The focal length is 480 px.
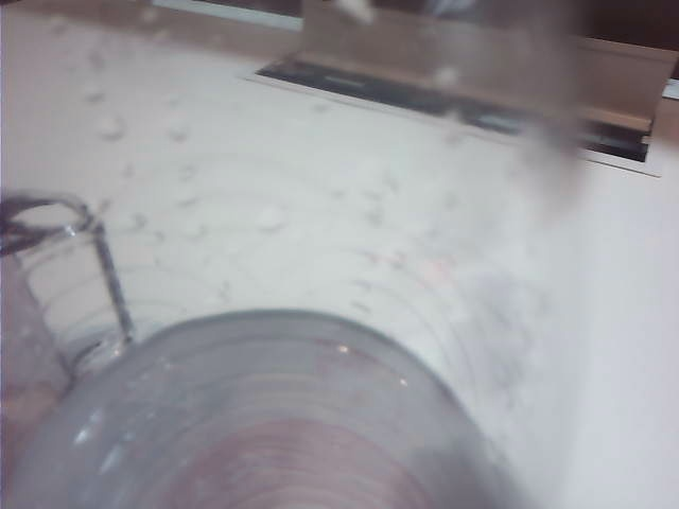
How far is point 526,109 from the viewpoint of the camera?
0.443 m

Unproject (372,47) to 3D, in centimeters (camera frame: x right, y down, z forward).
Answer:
(2.9, -22.0, 51.7)

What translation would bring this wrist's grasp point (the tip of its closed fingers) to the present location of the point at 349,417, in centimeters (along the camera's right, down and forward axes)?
(1.1, 3.5, 11.5)

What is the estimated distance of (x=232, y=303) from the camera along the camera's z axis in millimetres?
262

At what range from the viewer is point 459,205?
1.080 feet

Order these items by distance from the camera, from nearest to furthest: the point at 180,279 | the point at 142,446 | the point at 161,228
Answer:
the point at 142,446 → the point at 180,279 → the point at 161,228

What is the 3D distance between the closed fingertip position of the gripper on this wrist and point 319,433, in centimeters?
11.7

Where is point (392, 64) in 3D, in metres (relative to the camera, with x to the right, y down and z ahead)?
(0.049, -0.201, 0.515)

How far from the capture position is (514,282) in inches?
10.70

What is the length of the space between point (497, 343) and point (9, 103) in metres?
0.495

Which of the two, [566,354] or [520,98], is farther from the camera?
[520,98]

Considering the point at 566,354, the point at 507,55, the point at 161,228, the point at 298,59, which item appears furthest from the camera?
the point at 298,59

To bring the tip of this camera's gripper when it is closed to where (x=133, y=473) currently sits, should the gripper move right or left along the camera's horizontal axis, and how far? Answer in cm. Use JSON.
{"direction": "left", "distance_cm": 7.7}

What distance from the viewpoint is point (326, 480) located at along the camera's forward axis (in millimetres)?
192

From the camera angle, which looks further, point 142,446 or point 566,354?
point 566,354

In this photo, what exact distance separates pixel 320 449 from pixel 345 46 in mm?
455

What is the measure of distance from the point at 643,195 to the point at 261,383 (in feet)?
0.942

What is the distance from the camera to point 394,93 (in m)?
0.473

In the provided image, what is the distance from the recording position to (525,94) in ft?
1.525

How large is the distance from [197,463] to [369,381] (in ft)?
0.267

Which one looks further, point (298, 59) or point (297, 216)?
point (298, 59)

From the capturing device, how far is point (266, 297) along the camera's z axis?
0.266 meters

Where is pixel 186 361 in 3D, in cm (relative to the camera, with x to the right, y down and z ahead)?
(-7.7, 5.2, 23.4)

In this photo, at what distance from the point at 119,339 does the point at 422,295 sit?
159mm

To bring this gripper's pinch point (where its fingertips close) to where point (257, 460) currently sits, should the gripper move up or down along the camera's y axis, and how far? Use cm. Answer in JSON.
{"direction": "down", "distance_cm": 4.8}

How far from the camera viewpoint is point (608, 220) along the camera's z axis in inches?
12.39

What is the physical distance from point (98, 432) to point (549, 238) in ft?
0.869
